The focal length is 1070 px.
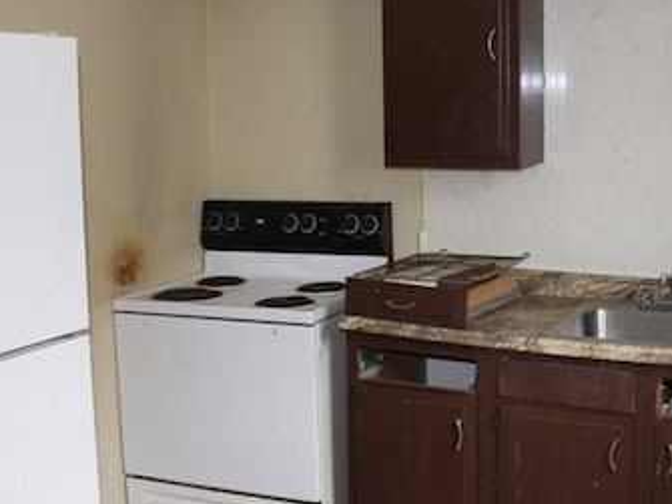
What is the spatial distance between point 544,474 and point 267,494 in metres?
0.91

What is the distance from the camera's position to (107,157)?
11.5 ft

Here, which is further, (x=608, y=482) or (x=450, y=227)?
(x=450, y=227)

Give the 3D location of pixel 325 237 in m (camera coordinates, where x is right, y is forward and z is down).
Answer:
(-0.03, 3.83, -0.05)

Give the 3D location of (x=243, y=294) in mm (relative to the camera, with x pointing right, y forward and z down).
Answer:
(-308, 3636, 141)

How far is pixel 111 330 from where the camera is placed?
11.8 feet

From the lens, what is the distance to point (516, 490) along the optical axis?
3.05 metres

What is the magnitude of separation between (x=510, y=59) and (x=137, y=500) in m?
1.90

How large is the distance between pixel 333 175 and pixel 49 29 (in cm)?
112

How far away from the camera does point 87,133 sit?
3429mm

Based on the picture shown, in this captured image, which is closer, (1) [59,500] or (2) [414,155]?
(1) [59,500]

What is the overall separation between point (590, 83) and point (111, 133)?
157cm

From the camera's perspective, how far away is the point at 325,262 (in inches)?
151

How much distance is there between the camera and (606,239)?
136 inches

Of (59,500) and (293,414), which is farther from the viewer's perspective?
(293,414)

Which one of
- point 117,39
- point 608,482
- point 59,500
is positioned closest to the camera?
point 59,500

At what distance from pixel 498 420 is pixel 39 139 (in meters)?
1.72

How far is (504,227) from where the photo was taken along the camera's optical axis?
11.9 ft

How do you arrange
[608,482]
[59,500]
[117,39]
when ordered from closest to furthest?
[59,500] < [608,482] < [117,39]

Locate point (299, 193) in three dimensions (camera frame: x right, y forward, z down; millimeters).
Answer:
(-131, 3942, -214)

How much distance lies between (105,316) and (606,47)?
1844 millimetres

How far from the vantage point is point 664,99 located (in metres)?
3.32

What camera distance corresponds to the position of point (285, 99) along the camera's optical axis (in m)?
3.92
